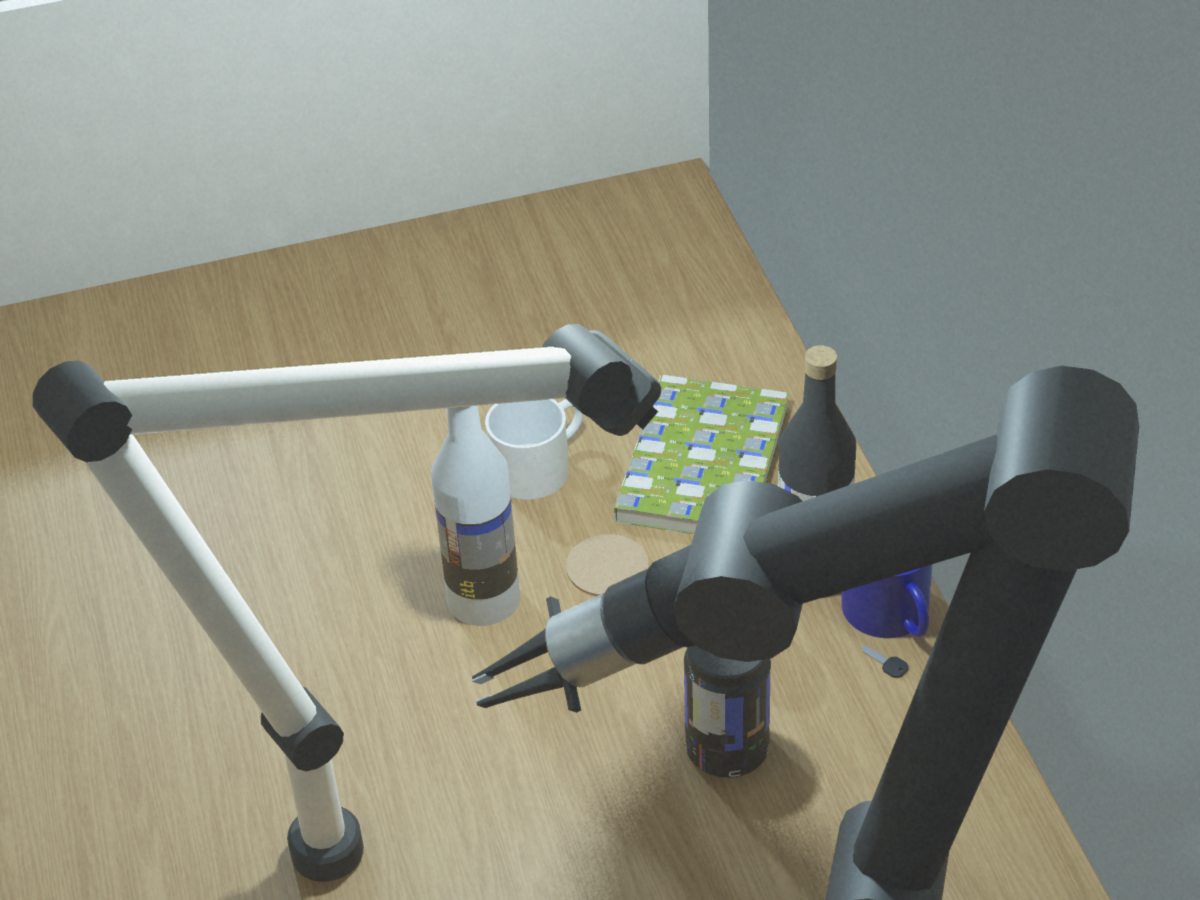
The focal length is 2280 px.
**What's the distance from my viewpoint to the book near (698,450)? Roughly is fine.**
2.5 m

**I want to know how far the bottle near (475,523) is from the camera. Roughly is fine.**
2.2 m

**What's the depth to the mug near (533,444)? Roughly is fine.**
2.5 m

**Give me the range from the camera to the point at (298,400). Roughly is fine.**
1.7 m

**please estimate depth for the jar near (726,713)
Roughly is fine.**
2.1 m

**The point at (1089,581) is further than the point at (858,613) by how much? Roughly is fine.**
0.9 m

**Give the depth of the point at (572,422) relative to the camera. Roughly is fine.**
2.5 m

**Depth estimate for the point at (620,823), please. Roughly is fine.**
2.2 m

